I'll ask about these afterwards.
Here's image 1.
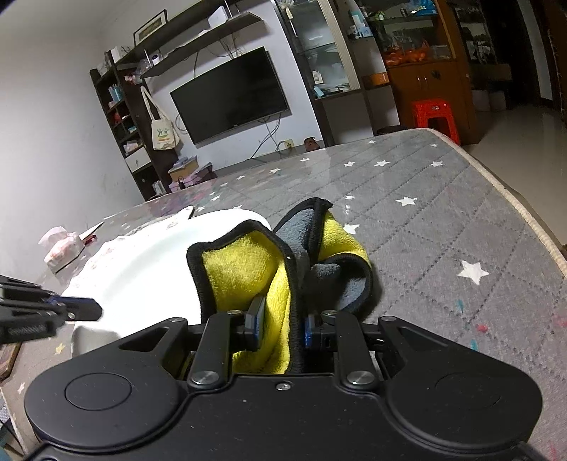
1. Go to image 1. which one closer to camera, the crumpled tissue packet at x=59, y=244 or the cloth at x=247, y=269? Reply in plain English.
I'd say the cloth.
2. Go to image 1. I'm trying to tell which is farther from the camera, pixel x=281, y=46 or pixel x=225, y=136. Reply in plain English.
pixel x=225, y=136
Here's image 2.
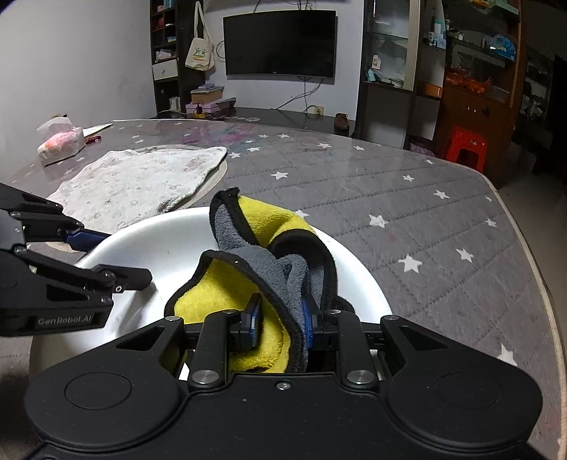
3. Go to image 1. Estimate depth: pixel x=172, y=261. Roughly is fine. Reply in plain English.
0.30 m, roughly.
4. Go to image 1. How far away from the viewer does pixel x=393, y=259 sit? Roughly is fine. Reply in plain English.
Somewhere near 0.20 m.
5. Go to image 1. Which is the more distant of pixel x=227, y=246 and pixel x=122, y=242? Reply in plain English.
It would be pixel x=122, y=242.
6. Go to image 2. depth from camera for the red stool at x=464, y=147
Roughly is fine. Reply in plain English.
Somewhere near 1.51 m.
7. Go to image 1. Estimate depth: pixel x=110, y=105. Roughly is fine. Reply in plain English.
Depth: 2.11 m.
